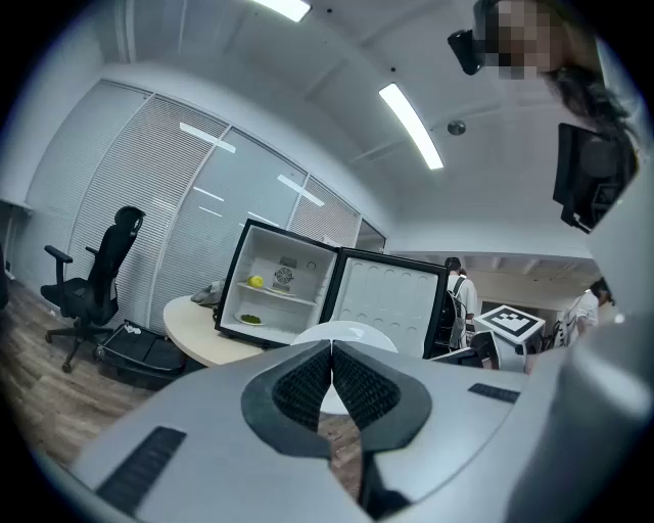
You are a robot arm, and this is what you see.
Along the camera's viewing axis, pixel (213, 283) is 0.8 meters out.
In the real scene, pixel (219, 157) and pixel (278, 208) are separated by 0.9 meters, point to point.
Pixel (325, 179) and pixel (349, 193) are 0.5 meters apart.
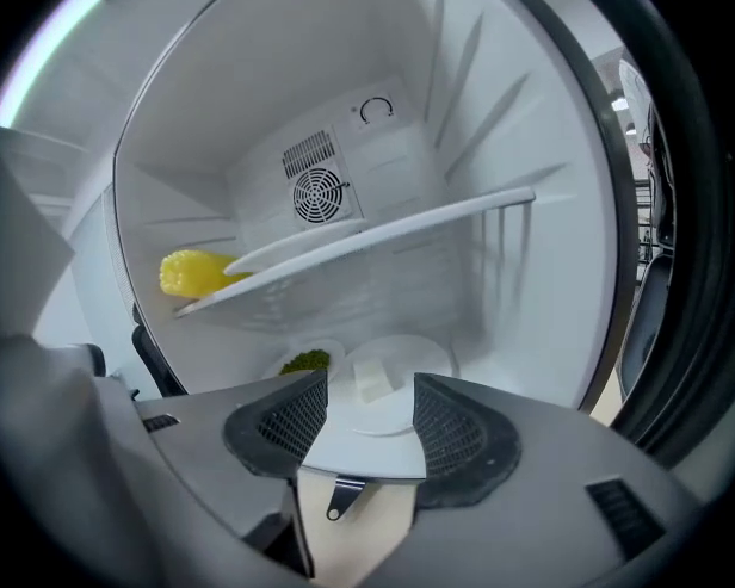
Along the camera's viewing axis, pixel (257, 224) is 0.3 meters out.
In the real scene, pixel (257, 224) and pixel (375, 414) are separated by 0.3 meters, point to point.
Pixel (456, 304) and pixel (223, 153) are 0.4 meters apart.
